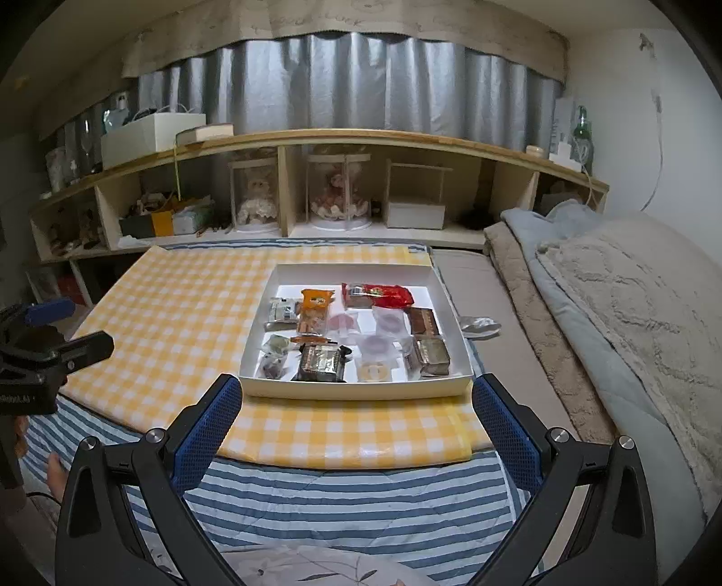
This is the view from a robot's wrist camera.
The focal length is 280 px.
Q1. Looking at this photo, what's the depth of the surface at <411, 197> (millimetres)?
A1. 783 millimetres.

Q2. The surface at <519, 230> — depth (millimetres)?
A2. 563 millimetres.

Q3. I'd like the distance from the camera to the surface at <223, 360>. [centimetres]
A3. 38.7 centimetres.

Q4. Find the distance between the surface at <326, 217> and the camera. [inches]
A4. 29.7 inches.

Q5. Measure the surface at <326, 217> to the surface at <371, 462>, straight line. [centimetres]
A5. 63.9 centimetres.

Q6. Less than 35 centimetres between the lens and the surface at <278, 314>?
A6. No.

